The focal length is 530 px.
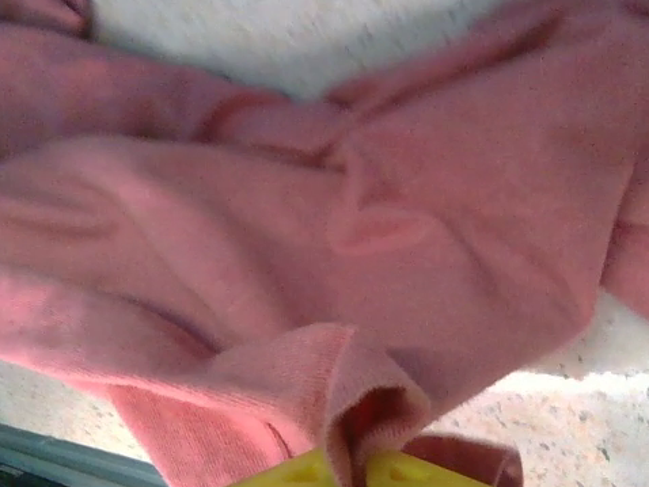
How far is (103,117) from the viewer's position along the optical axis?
0.887 feet

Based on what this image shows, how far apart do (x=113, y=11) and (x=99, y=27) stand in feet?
0.05

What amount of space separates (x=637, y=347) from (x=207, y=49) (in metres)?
0.22

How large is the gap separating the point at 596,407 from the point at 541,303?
0.178 ft

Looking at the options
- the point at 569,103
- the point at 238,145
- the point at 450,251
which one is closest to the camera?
the point at 569,103

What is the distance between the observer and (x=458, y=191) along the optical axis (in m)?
0.17

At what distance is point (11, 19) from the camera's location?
32.1 centimetres

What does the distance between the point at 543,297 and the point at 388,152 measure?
0.227ft

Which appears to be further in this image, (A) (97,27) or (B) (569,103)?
(A) (97,27)

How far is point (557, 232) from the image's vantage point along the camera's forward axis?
15.5 centimetres

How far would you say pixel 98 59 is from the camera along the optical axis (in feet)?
0.89

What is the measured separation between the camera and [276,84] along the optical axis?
0.765 feet

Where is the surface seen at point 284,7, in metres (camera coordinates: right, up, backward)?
(-0.016, 0.096, -0.222)

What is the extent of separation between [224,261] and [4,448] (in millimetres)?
471

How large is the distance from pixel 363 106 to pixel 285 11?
0.06 m

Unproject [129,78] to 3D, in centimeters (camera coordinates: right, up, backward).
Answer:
(-9.3, 7.9, -26.3)

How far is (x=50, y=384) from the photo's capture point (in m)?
0.43

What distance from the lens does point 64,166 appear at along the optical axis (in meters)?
0.25

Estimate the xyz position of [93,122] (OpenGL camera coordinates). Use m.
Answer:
(-0.116, 0.060, -0.274)

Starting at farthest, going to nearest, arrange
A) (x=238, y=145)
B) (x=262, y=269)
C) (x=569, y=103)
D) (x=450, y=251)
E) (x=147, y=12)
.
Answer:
(x=147, y=12), (x=238, y=145), (x=262, y=269), (x=450, y=251), (x=569, y=103)

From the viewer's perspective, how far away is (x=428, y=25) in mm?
190

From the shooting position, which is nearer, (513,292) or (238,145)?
(513,292)
